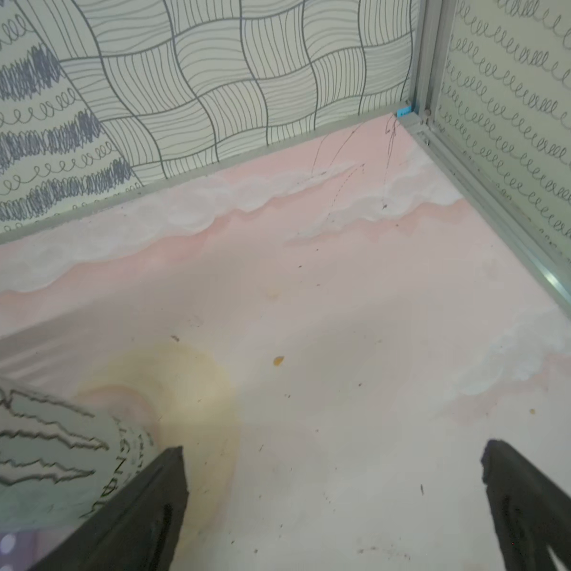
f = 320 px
Relative to my fingers, the silver-white can @ <3, 456> is on my left.
Along the tool axis, the silver-white can @ <3, 456> sits beyond the tool tip by 2.0 cm.
